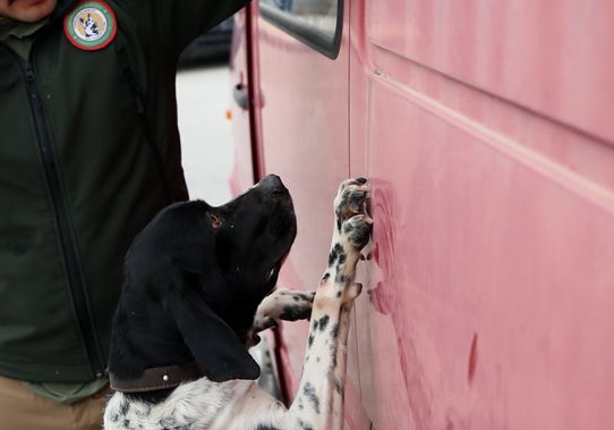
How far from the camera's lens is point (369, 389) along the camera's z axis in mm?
1899

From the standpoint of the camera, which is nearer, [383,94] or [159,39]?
[383,94]

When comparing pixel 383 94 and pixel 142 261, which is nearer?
pixel 383 94

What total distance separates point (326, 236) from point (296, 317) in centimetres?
29

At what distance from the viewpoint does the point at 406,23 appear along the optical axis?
144 cm

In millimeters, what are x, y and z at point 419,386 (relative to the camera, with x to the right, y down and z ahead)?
(171, 263, 1530)

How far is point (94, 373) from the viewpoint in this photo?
228cm

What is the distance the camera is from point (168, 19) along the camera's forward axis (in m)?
2.25

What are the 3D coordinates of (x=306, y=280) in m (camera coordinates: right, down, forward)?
(0.00, 0.17, 2.52)

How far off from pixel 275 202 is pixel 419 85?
0.84m

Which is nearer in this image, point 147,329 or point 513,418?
point 513,418

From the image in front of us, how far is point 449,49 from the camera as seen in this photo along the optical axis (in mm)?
1260

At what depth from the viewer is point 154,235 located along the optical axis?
205 centimetres

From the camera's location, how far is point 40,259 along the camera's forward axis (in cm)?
218

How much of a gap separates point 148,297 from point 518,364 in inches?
40.6

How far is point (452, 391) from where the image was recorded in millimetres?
1375

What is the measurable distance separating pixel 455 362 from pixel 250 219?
35.8 inches

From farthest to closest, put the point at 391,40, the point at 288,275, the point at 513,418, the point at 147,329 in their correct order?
the point at 288,275
the point at 147,329
the point at 391,40
the point at 513,418

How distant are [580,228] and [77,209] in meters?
1.42

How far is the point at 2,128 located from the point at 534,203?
1387mm

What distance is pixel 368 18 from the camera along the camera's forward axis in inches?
66.2

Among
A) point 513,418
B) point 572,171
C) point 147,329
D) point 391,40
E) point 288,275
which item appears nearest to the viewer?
point 572,171

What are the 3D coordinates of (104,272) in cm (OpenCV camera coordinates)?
(-47, 13, 222)
